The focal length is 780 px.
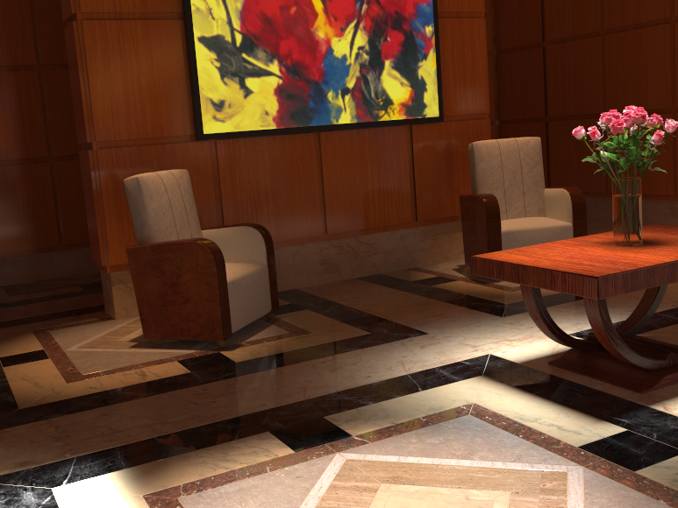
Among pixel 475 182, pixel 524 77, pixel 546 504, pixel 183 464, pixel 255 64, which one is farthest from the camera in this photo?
pixel 524 77

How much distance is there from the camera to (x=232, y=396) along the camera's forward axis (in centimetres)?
343

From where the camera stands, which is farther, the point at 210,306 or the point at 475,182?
the point at 475,182

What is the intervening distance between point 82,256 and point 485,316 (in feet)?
13.5

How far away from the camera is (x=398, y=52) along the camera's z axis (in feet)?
19.0

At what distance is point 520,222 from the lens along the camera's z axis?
18.1ft

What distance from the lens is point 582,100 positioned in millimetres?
7995

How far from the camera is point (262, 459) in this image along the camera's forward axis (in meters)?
2.74

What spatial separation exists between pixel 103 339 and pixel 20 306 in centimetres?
156

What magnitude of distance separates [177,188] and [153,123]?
678 mm

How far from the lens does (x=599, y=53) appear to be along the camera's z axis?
304 inches

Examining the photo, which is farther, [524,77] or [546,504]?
[524,77]

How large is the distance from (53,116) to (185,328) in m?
3.44

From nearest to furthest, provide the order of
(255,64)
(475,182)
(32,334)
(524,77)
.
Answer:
1. (32,334)
2. (255,64)
3. (475,182)
4. (524,77)

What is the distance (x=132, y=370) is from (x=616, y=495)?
8.13 ft

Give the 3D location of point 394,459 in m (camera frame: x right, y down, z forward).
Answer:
(0.19, 0.70, 2.67)

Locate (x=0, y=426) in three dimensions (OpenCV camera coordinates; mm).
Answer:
(-1424, 728, 3249)

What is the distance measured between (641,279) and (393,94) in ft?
10.7

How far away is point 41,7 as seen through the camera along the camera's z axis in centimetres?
664

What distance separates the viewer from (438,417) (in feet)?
9.89

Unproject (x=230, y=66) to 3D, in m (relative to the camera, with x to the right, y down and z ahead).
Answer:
(-0.73, -1.26, 5.18)

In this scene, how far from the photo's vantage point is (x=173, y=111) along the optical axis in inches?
200

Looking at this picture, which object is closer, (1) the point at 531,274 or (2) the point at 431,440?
(2) the point at 431,440
